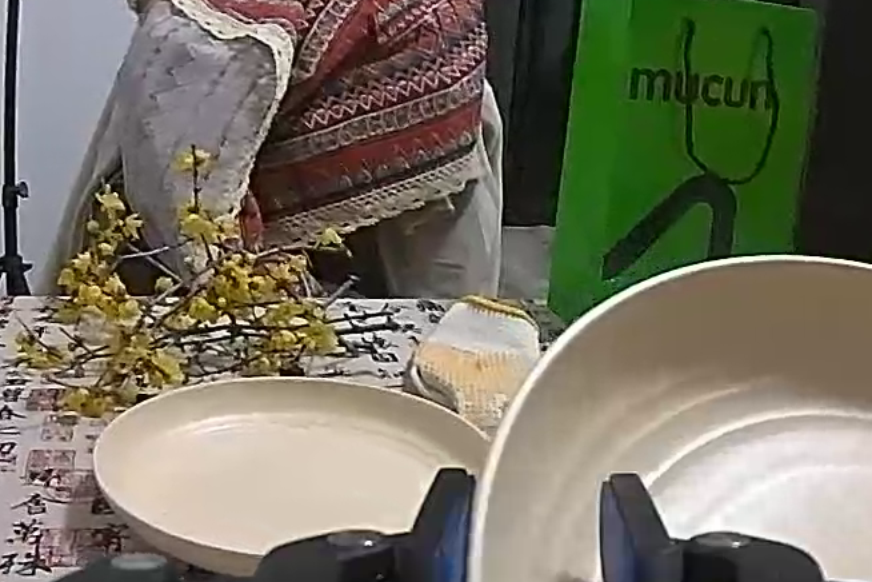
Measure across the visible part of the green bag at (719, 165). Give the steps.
Actual size ≈ 19.6 cm
Opposite edges: (565, 147), (803, 175)
Apparent size = √((803 - 565)² + (175 - 147)²) = 240 px
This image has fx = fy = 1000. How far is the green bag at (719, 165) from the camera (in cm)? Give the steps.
Distance from the camera = focal length · actual size / apparent size = 1000 · 19.6 / 240 = 81.7 cm
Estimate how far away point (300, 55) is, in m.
1.159
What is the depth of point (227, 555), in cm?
38.3
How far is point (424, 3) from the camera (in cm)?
131.5
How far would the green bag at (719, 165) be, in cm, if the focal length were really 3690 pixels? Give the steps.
Distance from the camera = focal length · actual size / apparent size = 3690 · 19.6 / 240 = 301.4 cm
